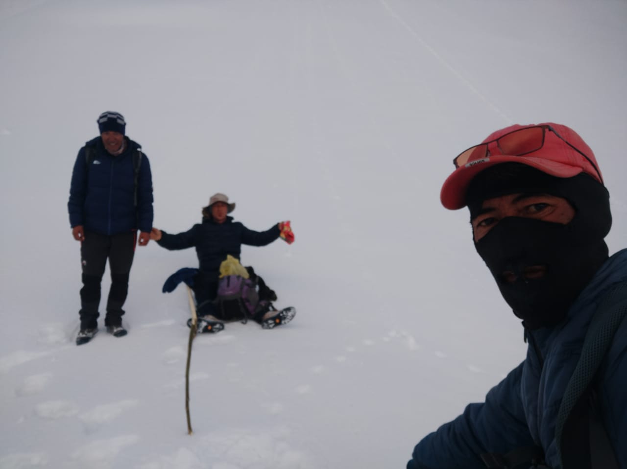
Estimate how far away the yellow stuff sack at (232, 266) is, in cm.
452.7
